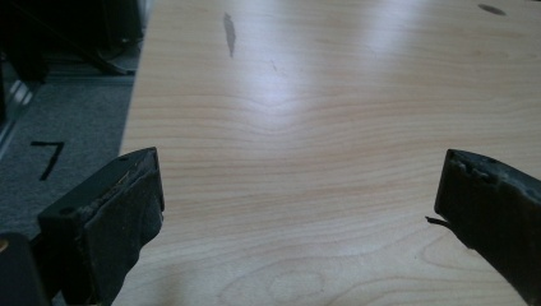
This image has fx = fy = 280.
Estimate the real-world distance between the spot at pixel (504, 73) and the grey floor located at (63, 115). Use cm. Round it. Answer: 120 centimetres
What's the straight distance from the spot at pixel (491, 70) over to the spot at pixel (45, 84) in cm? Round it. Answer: 136 centimetres
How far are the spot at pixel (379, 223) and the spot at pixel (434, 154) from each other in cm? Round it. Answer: 8 centimetres
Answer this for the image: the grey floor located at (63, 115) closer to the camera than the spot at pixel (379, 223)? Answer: No
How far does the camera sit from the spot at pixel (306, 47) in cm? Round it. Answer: 27 centimetres
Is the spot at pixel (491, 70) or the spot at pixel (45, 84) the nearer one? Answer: The spot at pixel (491, 70)
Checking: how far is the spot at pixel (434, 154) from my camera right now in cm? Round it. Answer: 19 centimetres
